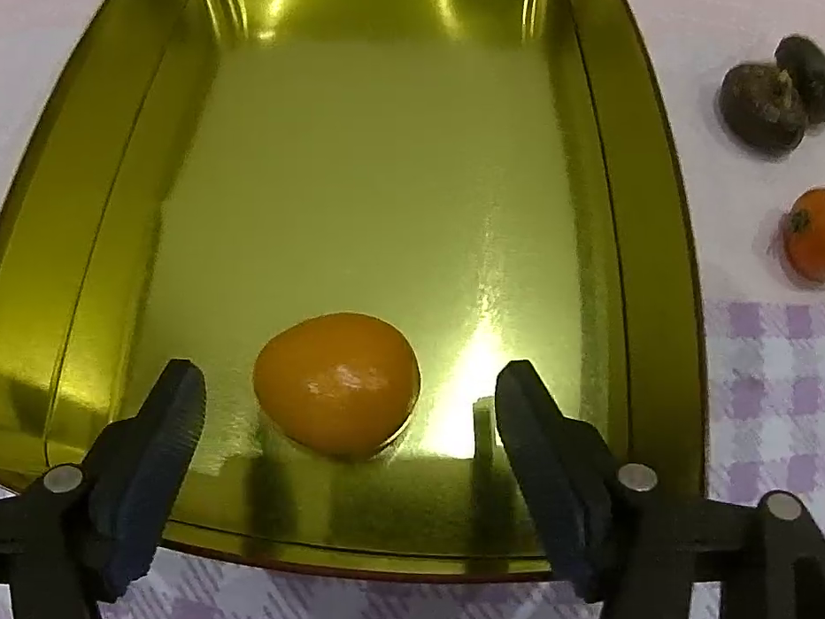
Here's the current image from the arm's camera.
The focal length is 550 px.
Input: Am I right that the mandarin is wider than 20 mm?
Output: Yes.
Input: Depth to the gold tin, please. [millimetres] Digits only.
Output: 126
